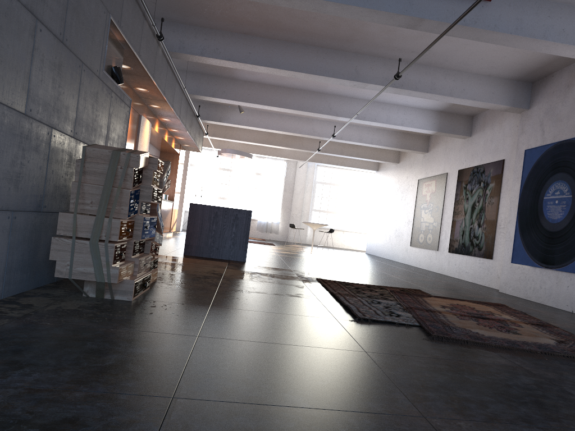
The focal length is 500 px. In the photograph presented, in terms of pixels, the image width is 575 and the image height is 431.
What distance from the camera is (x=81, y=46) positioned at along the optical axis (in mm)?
4482

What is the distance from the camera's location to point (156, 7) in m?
7.94

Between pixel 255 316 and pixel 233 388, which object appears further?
pixel 255 316

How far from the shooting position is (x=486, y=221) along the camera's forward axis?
10.8 m

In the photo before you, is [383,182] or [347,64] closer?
[347,64]

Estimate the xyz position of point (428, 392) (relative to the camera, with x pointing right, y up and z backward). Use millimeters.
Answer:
(625, -864, -2584)

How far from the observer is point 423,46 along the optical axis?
8.20m

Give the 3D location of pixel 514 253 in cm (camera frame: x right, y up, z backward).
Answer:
(379, -50, -915)

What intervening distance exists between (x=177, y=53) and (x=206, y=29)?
2.16 ft

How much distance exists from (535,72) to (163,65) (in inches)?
252

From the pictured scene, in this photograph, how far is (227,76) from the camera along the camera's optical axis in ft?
37.2

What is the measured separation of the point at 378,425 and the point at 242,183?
69.6 feet

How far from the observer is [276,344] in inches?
126

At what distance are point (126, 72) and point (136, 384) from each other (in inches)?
246

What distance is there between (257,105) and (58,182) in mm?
7734

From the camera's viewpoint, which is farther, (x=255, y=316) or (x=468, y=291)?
(x=468, y=291)

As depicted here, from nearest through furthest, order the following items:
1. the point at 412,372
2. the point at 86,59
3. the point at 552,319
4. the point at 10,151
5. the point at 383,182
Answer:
1. the point at 412,372
2. the point at 10,151
3. the point at 86,59
4. the point at 552,319
5. the point at 383,182

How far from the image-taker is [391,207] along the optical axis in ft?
59.8

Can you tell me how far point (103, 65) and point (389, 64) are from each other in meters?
5.37

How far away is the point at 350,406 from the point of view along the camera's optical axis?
224cm

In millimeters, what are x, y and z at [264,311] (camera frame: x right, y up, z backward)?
(-387, -744, -4330)

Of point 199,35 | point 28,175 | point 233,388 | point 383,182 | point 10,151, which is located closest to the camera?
point 233,388

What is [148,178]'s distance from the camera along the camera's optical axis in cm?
457
